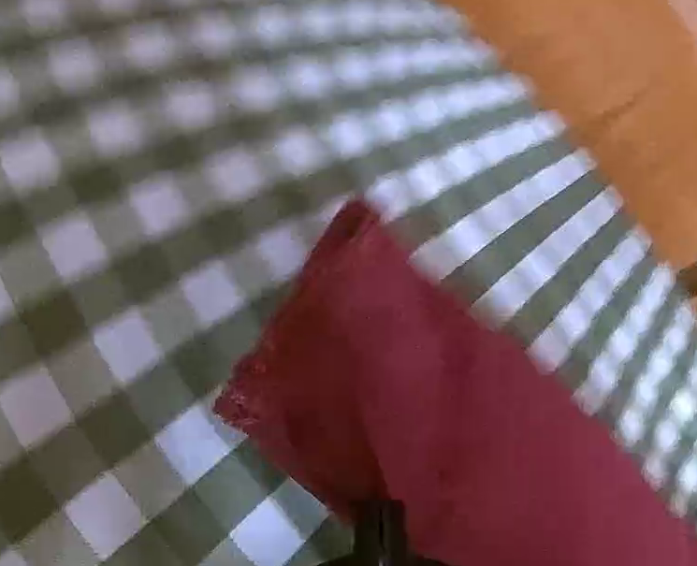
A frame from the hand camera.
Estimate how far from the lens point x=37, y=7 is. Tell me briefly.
The distance between the lens and point x=37, y=7 is 6.0in.
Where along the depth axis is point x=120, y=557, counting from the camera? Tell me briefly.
From the lens, point x=120, y=557 is about 3.9in away.
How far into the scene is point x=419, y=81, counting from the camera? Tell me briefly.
Point x=419, y=81 is at a depth of 9.8in.
